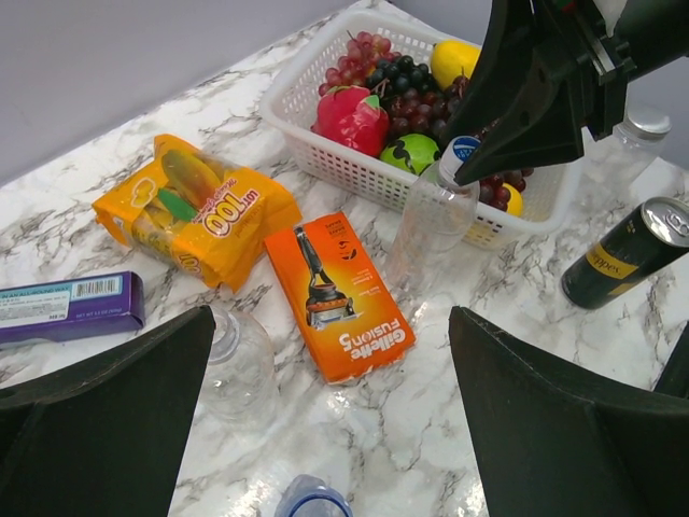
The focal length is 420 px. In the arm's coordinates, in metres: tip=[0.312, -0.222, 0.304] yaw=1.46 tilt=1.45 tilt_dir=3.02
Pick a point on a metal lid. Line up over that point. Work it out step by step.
Metal lid: at (665, 214)
Spot straight below the gripper: (317, 451)
Error right in the picture ≈ 0.302 m
Error up in the picture ≈ 0.173 m
Picture right, in the arm's axes = (cos(yaw), sin(yaw)) = (cos(1.46), sin(1.46)) = (0.111, 0.994)
Picture up, in the arm's axes = (-sin(yaw), cos(yaw)) = (-0.994, 0.111)
Move = error right × picture right + error up × picture up = 0.302 × (0.111, 0.994) + 0.173 × (-0.994, 0.111) = (-0.138, 0.319) m
Target = tip + move = (0.312, -0.222) + (-0.138, 0.319) = (0.174, 0.097) m
Length of the move = √((-0.138)² + 0.319²) = 0.348 m
Lined up to begin with (within 0.02 m)? 0.348 ≥ 0.02, so no
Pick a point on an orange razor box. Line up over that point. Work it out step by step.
Orange razor box: at (355, 329)
Spot straight below the gripper: (317, 451)
Error right in the picture ≈ 0.034 m
Error up in the picture ≈ 0.111 m
Picture right, in the arm's axes = (cos(yaw), sin(yaw)) = (cos(1.46), sin(1.46)) = (0.111, 0.994)
Picture up, in the arm's axes = (-sin(yaw), cos(yaw)) = (-0.994, 0.111)
Move = error right × picture right + error up × picture up = 0.034 × (0.111, 0.994) + 0.111 × (-0.994, 0.111) = (-0.107, 0.046) m
Target = tip + move = (0.312, -0.222) + (-0.107, 0.046) = (0.205, -0.176) m
Length of the move = √((-0.107)² + 0.046²) = 0.116 m
Lined up to begin with (within 0.02 m)? 0.116 ≥ 0.02, so no
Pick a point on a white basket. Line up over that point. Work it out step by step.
White basket: at (291, 101)
Spot straight below the gripper: (317, 451)
Error right in the picture ≈ -0.048 m
Error up in the picture ≈ 0.372 m
Picture right, in the arm's axes = (cos(yaw), sin(yaw)) = (cos(1.46), sin(1.46)) = (0.111, 0.994)
Picture up, in the arm's axes = (-sin(yaw), cos(yaw)) = (-0.994, 0.111)
Move = error right × picture right + error up × picture up = -0.048 × (0.111, 0.994) + 0.372 × (-0.994, 0.111) = (-0.375, -0.006) m
Target = tip + move = (0.312, -0.222) + (-0.375, -0.006) = (-0.063, -0.228) m
Length of the move = √((-0.375)² + (-0.006)²) = 0.375 m
Lined up to begin with (within 0.02 m)? 0.375 ≥ 0.02, so no
